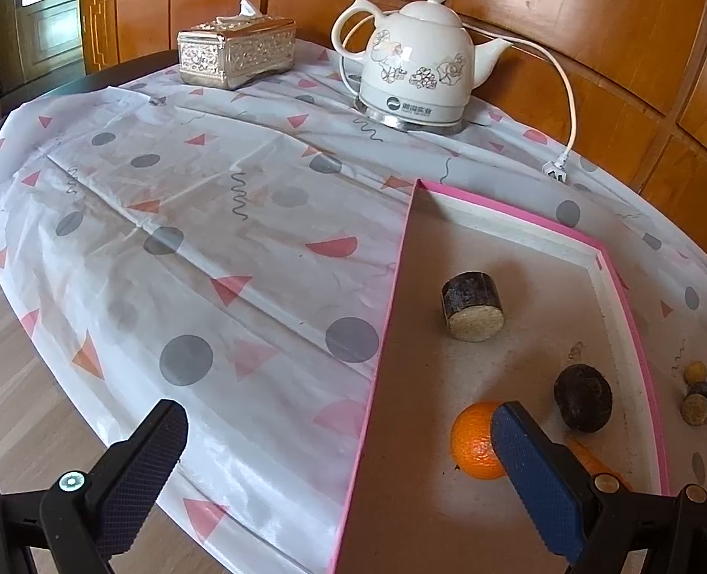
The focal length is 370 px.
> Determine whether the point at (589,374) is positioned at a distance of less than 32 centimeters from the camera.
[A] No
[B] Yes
B
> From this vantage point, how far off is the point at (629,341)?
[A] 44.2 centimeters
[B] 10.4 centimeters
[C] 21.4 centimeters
C
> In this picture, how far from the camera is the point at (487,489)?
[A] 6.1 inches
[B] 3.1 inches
A
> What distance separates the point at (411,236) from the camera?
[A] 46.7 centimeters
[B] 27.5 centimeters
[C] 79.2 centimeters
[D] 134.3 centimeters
B
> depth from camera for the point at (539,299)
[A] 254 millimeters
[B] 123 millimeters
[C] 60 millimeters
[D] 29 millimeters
A
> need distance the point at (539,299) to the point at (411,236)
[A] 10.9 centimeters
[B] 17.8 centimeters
A
